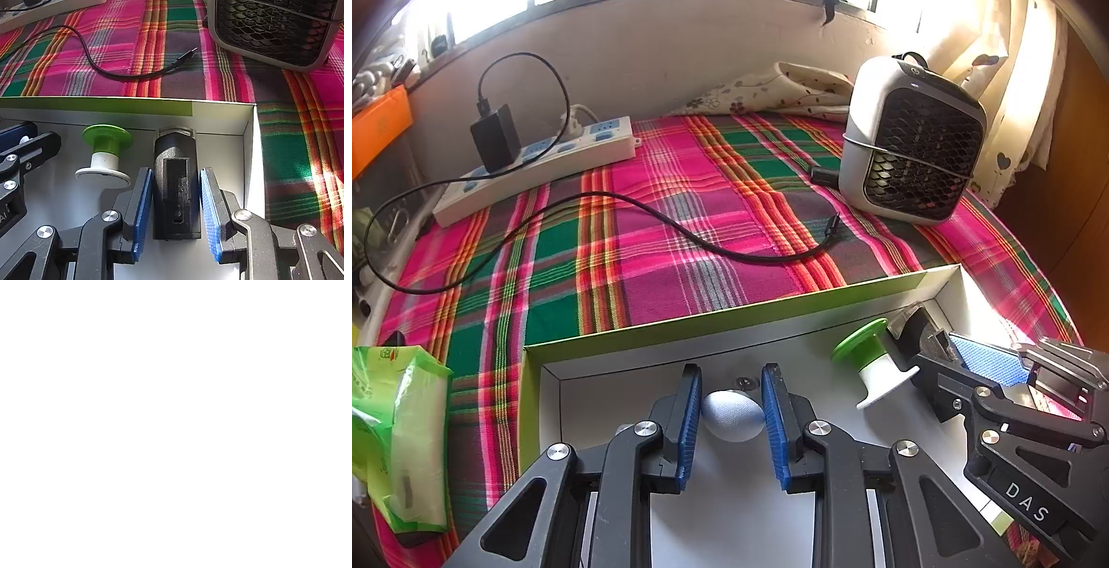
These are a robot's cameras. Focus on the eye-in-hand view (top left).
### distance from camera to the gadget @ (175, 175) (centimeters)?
~11.5 centimeters

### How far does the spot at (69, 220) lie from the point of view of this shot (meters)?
~0.129 meters

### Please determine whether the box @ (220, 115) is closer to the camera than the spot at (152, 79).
yes

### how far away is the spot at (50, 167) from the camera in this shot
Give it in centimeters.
~14.9 centimeters

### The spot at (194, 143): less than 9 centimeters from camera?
no

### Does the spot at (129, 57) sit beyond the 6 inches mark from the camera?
yes

